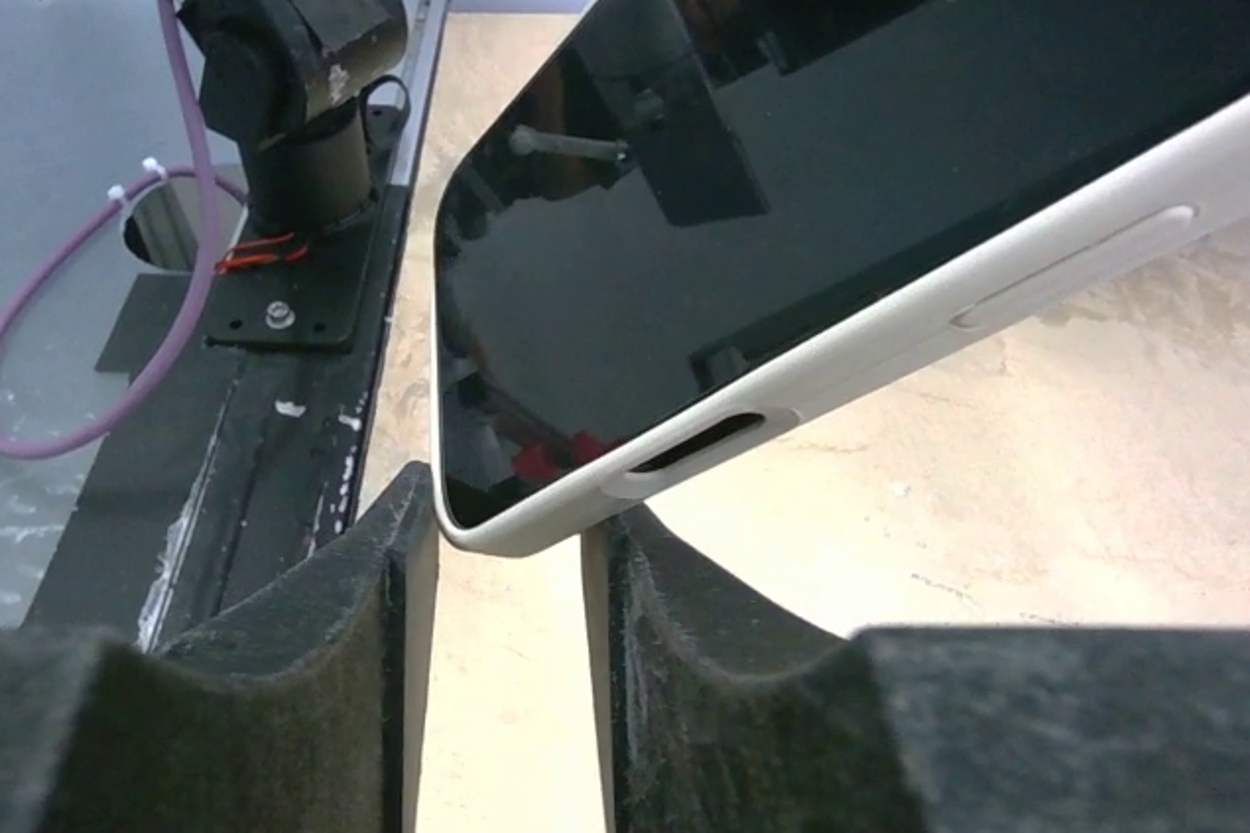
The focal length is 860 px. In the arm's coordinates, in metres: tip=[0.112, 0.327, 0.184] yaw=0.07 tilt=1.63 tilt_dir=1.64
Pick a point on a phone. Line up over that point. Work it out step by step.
Phone: at (1010, 93)
Spot straight below the gripper: (510, 479)
Gap right in the picture: about 0.042 m
Gap up in the picture: about -0.026 m (measured parallel to the ground, though from here the point appears above the landing spot)
Picture right, in the arm's axes = (cos(yaw), sin(yaw)) = (cos(0.07), sin(0.07)) = (0.998, 0.070)
Picture up, in the arm's axes = (-sin(yaw), cos(yaw)) = (-0.070, 0.998)
Move = gap right * picture right + gap up * picture up = 0.042 * (0.998, 0.070) + (-0.026) * (-0.070, 0.998) = (0.044, -0.023) m
New position = tip + move = (0.112, 0.327) + (0.044, -0.023) = (0.156, 0.304) m
Length of the move = sqrt(0.044^2 + (-0.023)^2) = 0.050 m
Lined up already (within 0.02 m)? 0.050 >= 0.02, so no
